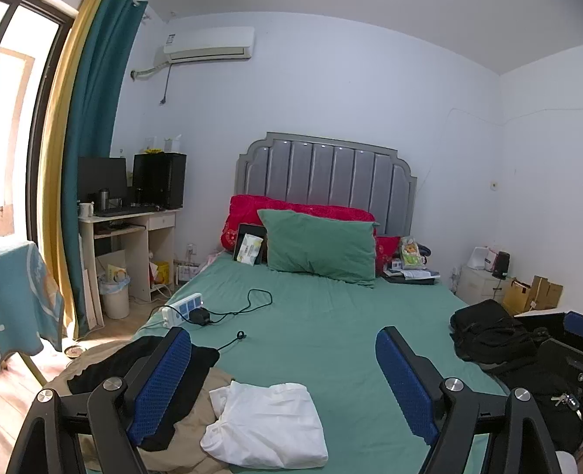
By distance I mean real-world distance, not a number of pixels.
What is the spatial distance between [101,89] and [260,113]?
126.9 centimetres

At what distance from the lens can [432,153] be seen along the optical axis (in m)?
2.02

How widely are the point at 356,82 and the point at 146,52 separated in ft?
6.23

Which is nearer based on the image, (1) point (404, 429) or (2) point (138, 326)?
(1) point (404, 429)

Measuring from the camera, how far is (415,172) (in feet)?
6.75

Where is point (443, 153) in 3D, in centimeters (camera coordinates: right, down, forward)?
(134.0, -75.4, 202.1)

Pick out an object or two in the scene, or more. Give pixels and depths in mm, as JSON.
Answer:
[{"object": "green bed sheet", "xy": [330, 332], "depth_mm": 889}, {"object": "black bag", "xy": [491, 332], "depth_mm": 727}, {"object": "tan garment", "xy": [195, 445], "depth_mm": 322}, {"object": "folded white garment", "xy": [271, 428], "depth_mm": 397}, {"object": "black garment", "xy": [114, 364], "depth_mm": 428}]

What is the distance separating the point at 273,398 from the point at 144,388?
0.49m

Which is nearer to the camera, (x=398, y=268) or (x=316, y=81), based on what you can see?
(x=398, y=268)

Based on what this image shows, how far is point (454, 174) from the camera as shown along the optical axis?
205.0 centimetres

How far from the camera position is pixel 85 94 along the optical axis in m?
1.08

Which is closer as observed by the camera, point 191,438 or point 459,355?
point 191,438

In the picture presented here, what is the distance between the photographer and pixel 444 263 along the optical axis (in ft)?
7.18

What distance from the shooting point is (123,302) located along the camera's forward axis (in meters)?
1.45

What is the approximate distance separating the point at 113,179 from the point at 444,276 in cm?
288.3

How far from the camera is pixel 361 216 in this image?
5.737 ft

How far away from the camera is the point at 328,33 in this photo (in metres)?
1.86

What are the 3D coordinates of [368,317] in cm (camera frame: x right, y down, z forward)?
(31.3, 32.2, 101.9)
